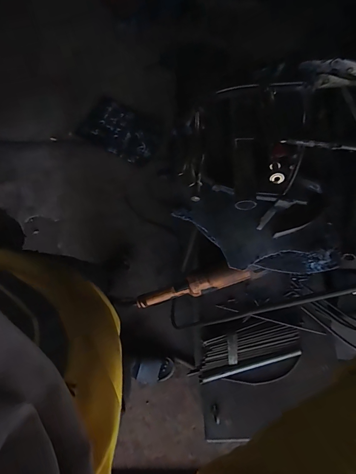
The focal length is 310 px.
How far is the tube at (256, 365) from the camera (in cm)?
73.0
